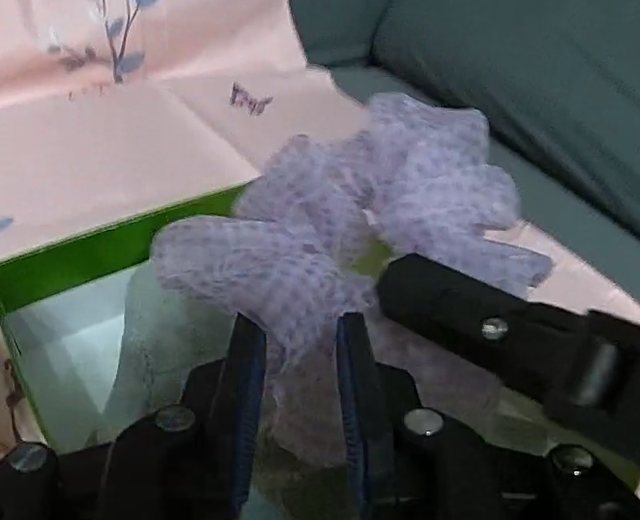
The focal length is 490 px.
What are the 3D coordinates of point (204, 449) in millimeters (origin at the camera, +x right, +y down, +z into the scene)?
(-19, 32, 76)

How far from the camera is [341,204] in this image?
132 mm

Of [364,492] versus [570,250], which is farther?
[570,250]

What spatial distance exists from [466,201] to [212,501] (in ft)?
0.362

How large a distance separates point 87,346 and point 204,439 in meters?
0.207

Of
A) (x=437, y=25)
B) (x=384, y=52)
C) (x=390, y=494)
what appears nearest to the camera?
(x=390, y=494)

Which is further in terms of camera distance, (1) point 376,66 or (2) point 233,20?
(1) point 376,66

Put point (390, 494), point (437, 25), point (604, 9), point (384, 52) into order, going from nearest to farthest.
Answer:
point (390, 494), point (604, 9), point (437, 25), point (384, 52)

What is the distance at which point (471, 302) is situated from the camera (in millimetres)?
104

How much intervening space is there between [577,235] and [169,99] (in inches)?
18.63

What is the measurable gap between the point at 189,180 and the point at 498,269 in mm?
305

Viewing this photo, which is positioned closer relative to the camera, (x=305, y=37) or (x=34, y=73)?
(x=34, y=73)

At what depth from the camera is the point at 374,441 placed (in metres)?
0.078

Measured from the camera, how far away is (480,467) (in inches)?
2.66

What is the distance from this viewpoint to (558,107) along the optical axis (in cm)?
54.8

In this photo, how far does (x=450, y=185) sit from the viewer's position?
0.142 meters

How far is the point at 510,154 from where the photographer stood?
0.609 meters

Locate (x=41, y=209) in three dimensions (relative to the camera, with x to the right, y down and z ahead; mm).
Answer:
(-208, -33, 322)

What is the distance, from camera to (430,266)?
0.390 feet

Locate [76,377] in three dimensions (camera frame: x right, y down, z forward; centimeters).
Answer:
(-13.0, 6.7, 23.7)

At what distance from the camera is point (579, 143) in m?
0.537

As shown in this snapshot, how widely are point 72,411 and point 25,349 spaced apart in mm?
46

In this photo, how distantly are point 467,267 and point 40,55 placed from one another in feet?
1.622
